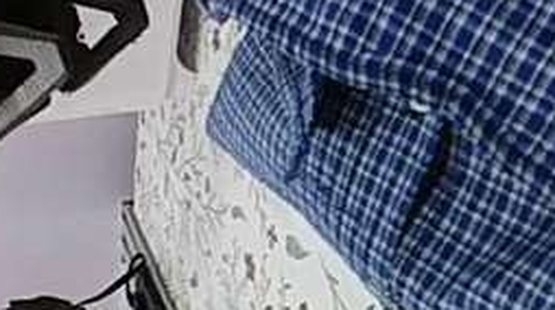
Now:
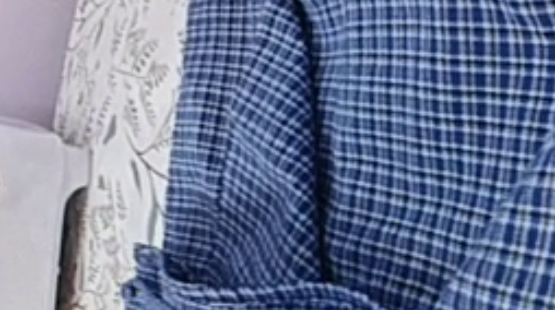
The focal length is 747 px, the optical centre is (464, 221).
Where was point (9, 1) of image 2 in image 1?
out of view
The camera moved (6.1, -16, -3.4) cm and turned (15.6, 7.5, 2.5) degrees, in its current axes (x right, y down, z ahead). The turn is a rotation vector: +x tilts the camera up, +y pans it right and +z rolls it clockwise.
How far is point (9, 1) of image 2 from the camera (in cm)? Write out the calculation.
Match in image 1: out of view, so can't triangulate
Depth ≈ 64.8 cm
